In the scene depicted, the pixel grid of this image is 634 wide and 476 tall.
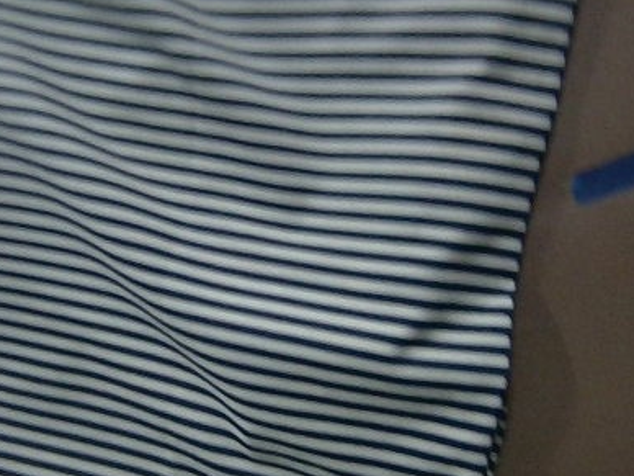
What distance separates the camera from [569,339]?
25.2 centimetres

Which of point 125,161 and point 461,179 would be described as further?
point 125,161

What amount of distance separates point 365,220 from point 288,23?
7.3 centimetres

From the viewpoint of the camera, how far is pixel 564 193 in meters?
0.252

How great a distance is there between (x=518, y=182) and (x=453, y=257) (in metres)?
0.031

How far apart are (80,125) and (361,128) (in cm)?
10.8

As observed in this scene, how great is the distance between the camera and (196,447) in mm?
275

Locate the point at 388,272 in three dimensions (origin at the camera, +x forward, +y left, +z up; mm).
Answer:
(257, -24, -12)

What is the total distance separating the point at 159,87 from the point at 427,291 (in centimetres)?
12.2

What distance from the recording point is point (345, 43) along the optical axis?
26.4 cm

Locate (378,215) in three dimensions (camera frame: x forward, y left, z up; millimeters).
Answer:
(261, -21, 8)

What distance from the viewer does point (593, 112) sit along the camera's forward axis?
0.819 ft

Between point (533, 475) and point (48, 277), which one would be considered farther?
point (48, 277)

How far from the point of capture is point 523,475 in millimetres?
256

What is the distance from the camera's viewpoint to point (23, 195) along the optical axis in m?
0.293

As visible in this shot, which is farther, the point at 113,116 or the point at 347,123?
the point at 113,116

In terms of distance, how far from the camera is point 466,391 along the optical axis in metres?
0.253

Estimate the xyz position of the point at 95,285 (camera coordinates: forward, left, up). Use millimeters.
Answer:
(286, 86, -18)

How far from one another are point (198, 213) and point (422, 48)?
9.6cm

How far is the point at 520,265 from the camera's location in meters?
0.254
